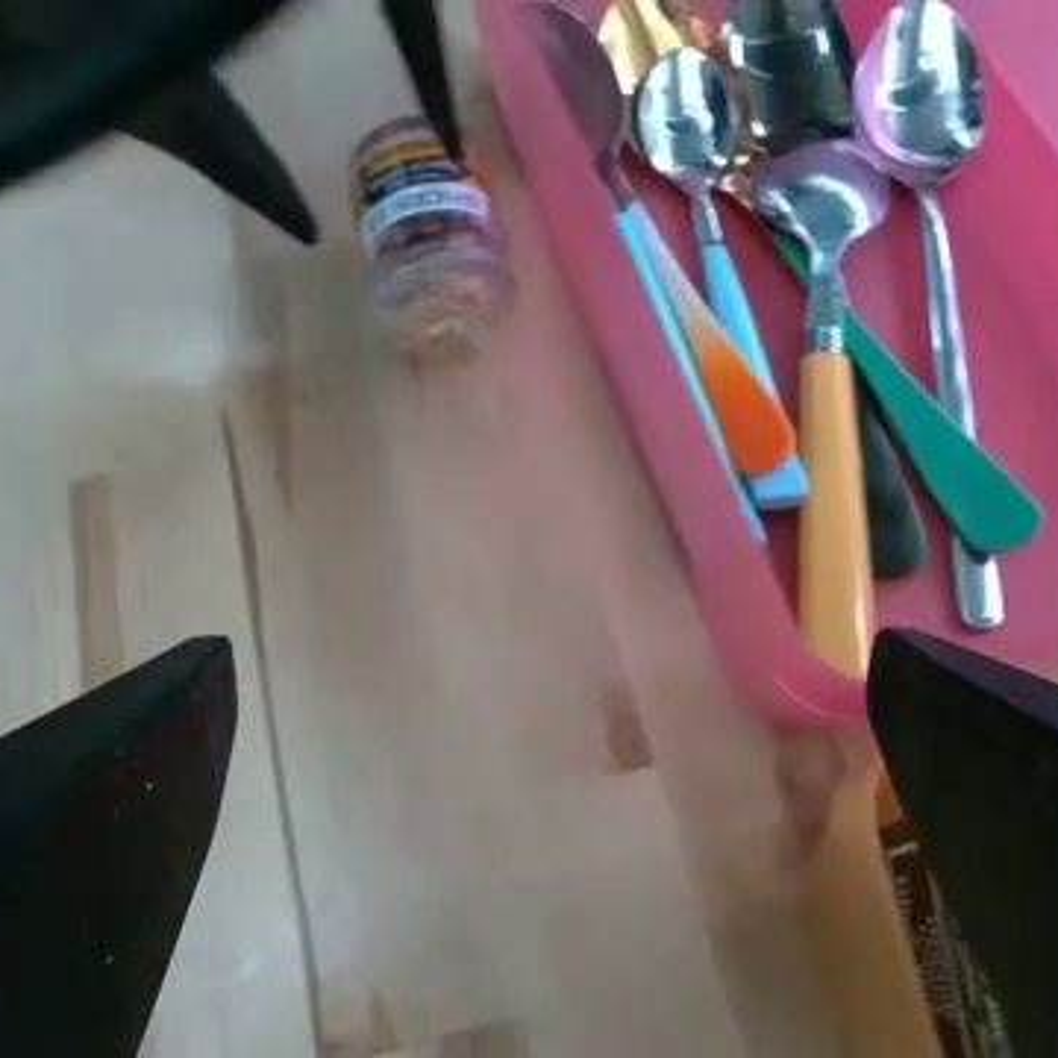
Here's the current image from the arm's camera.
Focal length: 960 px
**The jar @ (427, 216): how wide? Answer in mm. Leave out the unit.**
35

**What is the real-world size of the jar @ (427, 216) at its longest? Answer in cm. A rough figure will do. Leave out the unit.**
6

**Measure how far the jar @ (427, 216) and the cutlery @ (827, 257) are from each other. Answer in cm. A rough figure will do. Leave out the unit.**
11

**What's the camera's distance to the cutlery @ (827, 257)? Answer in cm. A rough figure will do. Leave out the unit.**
27

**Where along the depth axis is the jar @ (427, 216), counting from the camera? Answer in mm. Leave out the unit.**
246

